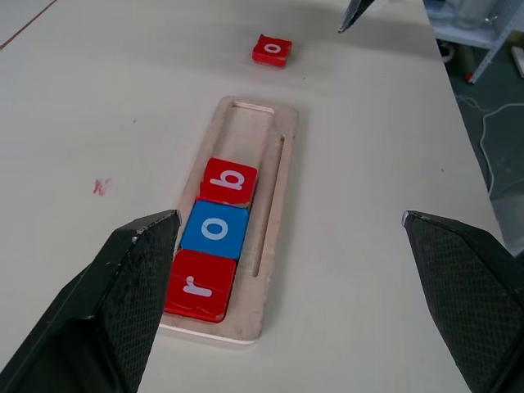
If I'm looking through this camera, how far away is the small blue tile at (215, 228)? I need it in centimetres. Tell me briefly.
17.1 cm or so.
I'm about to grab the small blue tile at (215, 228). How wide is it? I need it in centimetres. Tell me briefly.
About 3.1 cm, judging by the image.
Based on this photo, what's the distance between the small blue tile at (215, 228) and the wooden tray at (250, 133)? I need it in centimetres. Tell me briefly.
Somewhere around 8.2 cm.
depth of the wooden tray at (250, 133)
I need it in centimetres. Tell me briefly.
Looks like 22.3 cm.
